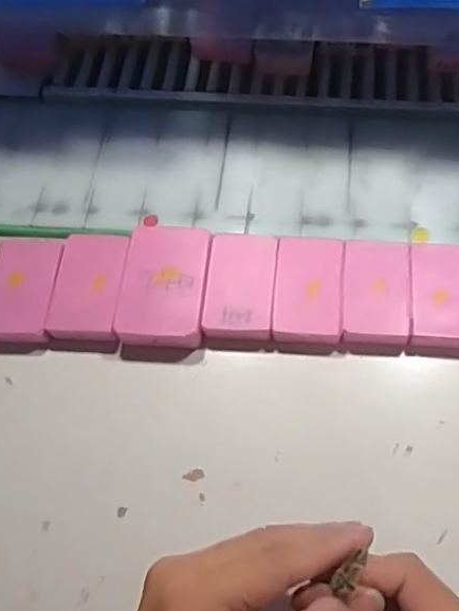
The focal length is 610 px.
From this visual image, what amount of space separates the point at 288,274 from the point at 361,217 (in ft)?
0.23

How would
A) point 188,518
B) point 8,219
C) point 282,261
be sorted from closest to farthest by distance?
point 188,518, point 282,261, point 8,219

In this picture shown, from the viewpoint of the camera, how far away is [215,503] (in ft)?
1.20

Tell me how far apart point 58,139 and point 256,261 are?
0.632ft

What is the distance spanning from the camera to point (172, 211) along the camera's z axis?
1.434 feet

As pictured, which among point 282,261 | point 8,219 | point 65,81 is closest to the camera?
point 282,261

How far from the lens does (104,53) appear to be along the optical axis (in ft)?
1.70

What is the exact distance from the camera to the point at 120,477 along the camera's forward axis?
378 millimetres

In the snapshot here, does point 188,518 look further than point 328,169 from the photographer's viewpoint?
No

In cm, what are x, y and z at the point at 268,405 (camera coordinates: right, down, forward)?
(2.5, 6.1, 38.1)

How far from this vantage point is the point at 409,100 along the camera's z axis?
1.532ft

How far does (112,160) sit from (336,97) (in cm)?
18.5

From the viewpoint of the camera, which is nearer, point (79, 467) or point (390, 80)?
point (79, 467)

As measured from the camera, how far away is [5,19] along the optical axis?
0.50 m

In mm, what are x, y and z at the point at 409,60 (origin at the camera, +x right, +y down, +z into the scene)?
(150, -203, 475)

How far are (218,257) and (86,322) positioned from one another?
0.305 ft

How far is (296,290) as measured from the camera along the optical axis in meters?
0.39

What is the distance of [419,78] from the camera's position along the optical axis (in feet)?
1.54

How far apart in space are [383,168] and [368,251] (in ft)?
0.26

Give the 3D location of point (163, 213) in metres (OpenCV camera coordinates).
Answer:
(-0.046, -0.067, 0.437)

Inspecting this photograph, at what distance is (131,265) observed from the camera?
1.322 ft

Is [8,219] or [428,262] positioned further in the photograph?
[8,219]

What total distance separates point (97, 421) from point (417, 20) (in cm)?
31.7
